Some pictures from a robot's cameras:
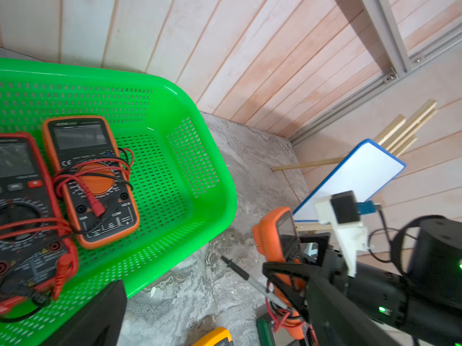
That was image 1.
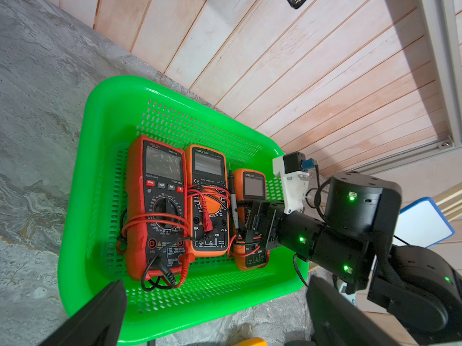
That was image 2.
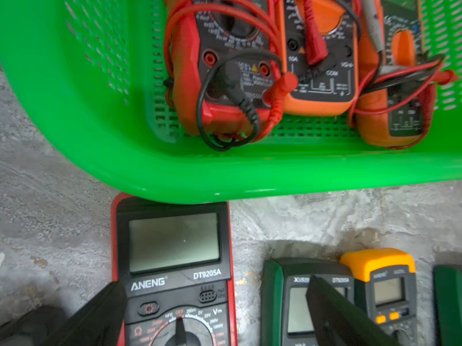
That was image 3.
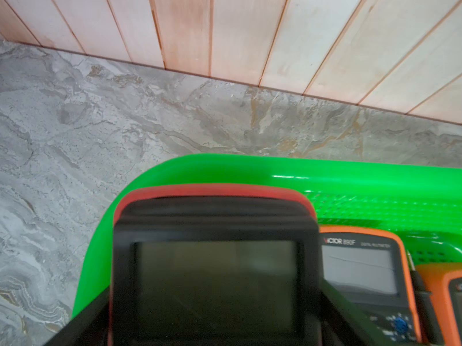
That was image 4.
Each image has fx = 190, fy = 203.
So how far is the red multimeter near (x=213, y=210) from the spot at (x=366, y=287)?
~15.8 centimeters
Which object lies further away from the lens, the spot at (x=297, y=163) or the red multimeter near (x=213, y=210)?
The spot at (x=297, y=163)
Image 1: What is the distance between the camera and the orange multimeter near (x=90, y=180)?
~23.6 centimeters
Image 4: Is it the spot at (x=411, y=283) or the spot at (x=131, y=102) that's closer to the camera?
The spot at (x=411, y=283)
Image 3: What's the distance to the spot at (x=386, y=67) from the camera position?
~17.8 centimeters
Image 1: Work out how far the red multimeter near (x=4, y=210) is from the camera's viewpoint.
~17.0 centimeters
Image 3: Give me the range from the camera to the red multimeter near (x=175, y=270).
~12.8 centimeters
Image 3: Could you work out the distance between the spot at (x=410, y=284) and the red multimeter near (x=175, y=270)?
~23.3 centimeters
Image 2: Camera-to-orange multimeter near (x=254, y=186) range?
~37.7 centimeters
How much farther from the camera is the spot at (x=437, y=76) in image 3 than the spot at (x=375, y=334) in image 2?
13.4 centimeters
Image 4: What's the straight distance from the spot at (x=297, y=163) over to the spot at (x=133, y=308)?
~11.0 centimeters
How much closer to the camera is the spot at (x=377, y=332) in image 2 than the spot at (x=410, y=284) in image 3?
14.2 centimeters
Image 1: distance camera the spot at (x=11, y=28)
~26.7 centimeters
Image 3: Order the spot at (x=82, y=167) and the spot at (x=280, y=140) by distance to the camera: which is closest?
The spot at (x=82, y=167)
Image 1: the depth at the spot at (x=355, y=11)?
~43.2 centimeters
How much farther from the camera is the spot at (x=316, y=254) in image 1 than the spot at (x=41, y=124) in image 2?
8.2 centimeters
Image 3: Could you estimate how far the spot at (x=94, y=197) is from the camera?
~14.3 centimeters
